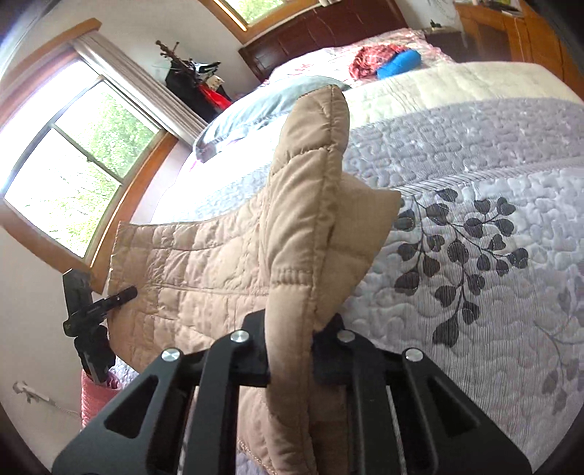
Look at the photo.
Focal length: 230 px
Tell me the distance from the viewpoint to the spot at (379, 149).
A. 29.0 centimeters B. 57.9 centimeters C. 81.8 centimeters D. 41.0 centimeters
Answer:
A. 29.0 centimeters
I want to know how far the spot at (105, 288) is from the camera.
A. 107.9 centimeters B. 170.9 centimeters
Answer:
A. 107.9 centimeters
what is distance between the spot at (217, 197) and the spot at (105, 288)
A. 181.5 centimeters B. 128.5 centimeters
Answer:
B. 128.5 centimeters
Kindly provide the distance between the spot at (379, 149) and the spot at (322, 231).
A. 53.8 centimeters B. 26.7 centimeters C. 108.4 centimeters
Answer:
B. 26.7 centimeters
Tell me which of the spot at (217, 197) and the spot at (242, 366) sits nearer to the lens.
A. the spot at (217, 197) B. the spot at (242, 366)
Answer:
B. the spot at (242, 366)
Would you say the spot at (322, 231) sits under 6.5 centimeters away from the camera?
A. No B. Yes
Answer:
A. No
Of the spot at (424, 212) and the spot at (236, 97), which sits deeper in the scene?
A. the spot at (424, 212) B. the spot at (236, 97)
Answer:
B. the spot at (236, 97)
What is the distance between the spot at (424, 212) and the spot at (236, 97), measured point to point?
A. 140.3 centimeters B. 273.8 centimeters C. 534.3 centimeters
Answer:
B. 273.8 centimeters
